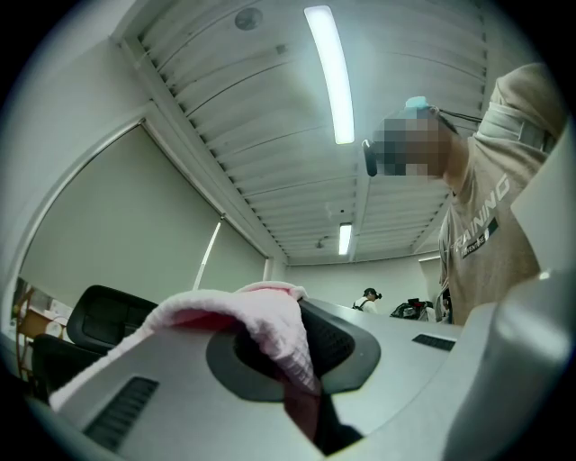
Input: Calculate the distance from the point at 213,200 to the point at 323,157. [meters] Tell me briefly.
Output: About 1.63 meters apart.
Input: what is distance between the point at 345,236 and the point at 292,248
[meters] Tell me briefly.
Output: I'd say 1.70 meters.
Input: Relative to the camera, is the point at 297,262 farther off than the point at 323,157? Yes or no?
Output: Yes.
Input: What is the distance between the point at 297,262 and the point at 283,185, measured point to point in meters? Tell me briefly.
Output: Around 2.55 meters.
